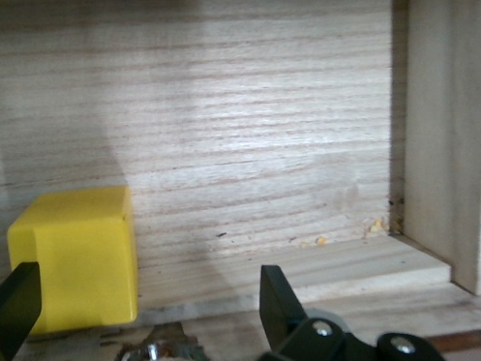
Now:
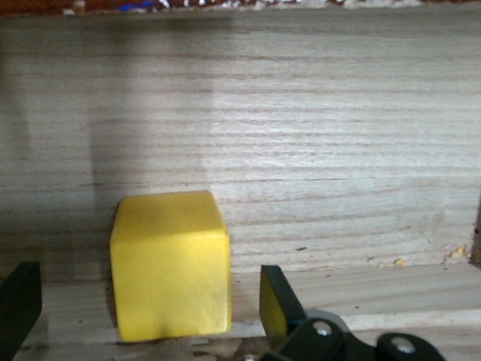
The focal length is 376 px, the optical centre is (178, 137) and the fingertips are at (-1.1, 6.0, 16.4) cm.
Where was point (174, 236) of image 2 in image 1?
[71, 223]
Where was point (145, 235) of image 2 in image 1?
[42, 225]
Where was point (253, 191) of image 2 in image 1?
[165, 179]
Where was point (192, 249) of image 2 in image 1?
[89, 235]
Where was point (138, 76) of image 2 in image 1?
[38, 74]
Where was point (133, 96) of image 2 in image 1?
[34, 94]
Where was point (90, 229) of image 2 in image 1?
[4, 231]
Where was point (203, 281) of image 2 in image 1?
[104, 268]
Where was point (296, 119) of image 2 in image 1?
[199, 105]
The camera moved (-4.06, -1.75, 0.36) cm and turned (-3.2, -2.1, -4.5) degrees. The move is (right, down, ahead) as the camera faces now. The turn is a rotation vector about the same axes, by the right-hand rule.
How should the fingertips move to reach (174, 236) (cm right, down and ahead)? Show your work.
Same point in image 1: (71, 223)
Lens distortion: small
With the camera's turn undone = (71, 223) rotated by (3.2, 2.1, 4.5) degrees = (81, 193)
Disparity in x = 81 - 174 = -93 px
Pixels from centre = 81 - 178 = -97 px
Depth = (focal length × move right - pixels from centre × move ahead) / disparity = (376 × (-4.06) - (-97) × 0.36) / (-93) = (-1526.56 - (-34.92)) / (-93) = -1491.64 / (-93) = 16.0 cm
Right of the camera = (x - centre x) × depth / focal length = (174 - 178) × 16.0 / 376 = -0.2 cm
Down from the camera = (y - centre y) × depth / focal length = (236 - 137) × 16.0 / 376 = 4.2 cm
Offset = (right, down, depth) - fingertips = (-0.2, 4.2, 16.0) - (-1.1, 6.0, 16.4) = (0.9, -1.8, -0.4) cm
If I closed now, would that point be between the fingertips? maybe
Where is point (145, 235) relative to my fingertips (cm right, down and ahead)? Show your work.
Same point in image 1: (42, 225)
Lens distortion: small
With the camera's turn undone = (42, 225) rotated by (3.2, 2.1, 4.5) degrees = (53, 192)
Disparity in x = 53 - 145 = -92 px
Pixels from centre = 53 - 178 = -125 px
Depth = (focal length × move right - pixels from centre × move ahead) / disparity = (376 × (-4.06) - (-125) × 0.36) / (-92) = (-1526.56 - (-45)) / (-92) = -1481.56 / (-92) = 16.1 cm
Right of the camera = (x - centre x) × depth / focal length = (145 - 178) × 16.1 / 376 = -1.4 cm
Down from the camera = (y - centre y) × depth / focal length = (235 - 137) × 16.1 / 376 = 4.2 cm
Offset = (right, down, depth) - fingertips = (-1.4, 4.2, 16.1) - (-1.1, 6.0, 16.4) = (-0.3, -1.8, -0.3) cm
If I closed now, would that point be between the fingertips? maybe
